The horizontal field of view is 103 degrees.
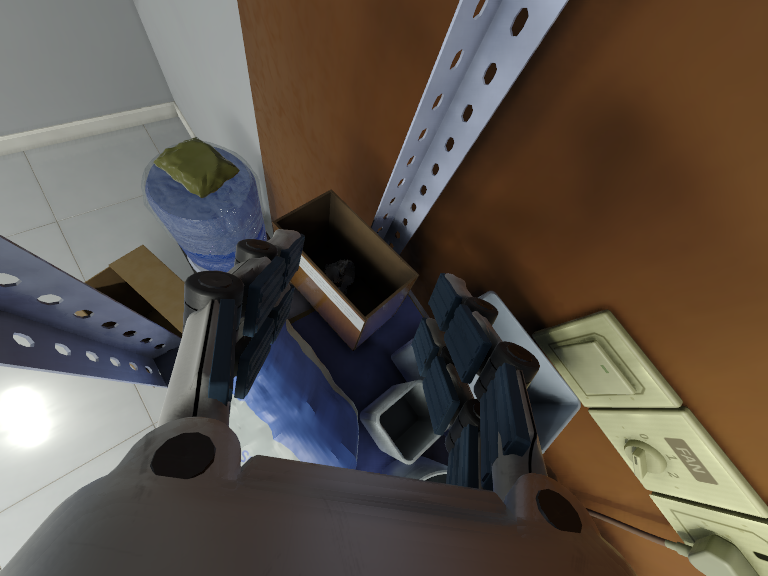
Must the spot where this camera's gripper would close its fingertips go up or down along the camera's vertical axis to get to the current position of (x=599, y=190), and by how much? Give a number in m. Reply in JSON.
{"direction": "up", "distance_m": 0.078}

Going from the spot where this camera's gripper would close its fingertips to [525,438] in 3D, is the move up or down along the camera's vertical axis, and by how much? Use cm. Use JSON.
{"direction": "down", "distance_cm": 2.3}

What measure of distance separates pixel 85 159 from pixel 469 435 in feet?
8.40

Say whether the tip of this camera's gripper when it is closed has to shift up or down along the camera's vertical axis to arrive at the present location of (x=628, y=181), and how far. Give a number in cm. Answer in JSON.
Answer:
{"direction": "up", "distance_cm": 7.9}

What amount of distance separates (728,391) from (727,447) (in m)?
0.05

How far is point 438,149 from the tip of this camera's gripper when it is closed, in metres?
0.19

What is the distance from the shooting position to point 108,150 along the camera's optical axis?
1.84 metres

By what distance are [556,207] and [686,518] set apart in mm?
294

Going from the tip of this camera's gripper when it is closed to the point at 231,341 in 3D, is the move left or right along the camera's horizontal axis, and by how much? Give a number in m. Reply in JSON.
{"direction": "left", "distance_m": 0.024}

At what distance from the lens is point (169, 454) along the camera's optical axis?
0.04 metres

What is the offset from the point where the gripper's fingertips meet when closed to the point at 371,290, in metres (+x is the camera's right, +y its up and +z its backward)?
(-0.006, 0.007, -0.258)

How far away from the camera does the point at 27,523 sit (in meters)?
1.22

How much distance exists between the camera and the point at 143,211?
1762 mm

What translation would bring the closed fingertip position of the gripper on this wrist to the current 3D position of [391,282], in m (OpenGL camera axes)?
(0.019, 0.017, -0.204)

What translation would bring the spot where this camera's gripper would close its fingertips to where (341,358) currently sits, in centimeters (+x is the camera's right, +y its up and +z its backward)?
(-4.1, -7.4, -22.2)

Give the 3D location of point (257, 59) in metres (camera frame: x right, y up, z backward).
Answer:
(-0.238, 0.430, -0.578)

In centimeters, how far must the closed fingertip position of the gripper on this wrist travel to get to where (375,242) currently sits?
18.7

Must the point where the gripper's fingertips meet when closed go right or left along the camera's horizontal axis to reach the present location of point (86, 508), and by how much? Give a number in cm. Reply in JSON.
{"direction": "left", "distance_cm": 2.3}

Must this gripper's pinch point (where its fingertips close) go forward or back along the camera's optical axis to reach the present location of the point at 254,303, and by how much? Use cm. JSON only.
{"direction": "back", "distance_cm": 5.3}

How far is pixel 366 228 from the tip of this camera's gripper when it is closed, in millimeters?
189
